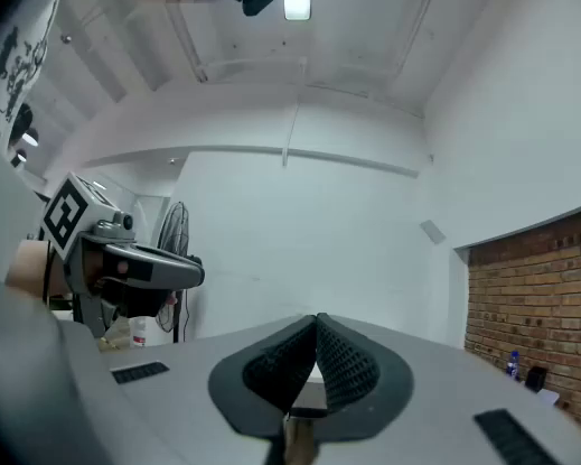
depth reading for the point at [422, 126] (m) = 1.56
lens-to-point at [464, 242] distance (m) = 0.95
the point at [228, 295] z distance from camera (m) = 1.37
the point at [381, 188] z distance from camera (m) = 1.46
distance camera to the point at [211, 101] (m) = 2.02
est. distance the point at [211, 101] to the point at [422, 126] (m) = 2.95
nearest to cam (the point at [270, 290]|the point at [330, 90]) = point at [270, 290]
